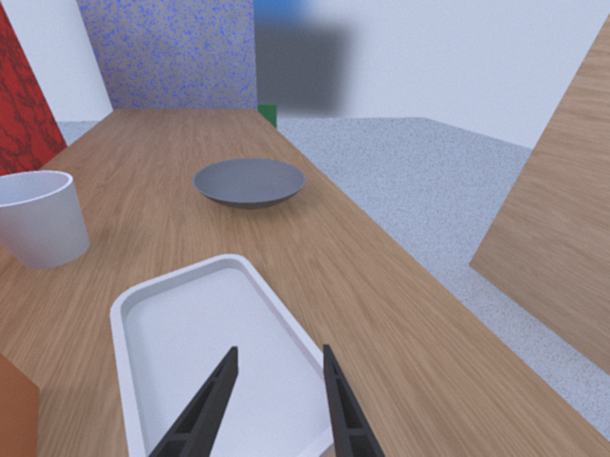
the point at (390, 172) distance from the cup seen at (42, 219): 104.6 inches
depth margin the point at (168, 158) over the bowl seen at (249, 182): 3.6 inches
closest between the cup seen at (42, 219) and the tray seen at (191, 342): The tray
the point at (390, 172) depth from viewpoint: 102.0 inches
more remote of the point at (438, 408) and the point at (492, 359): The point at (492, 359)
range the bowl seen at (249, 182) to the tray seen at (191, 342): 13.1 inches
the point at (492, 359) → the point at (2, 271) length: 19.7 inches
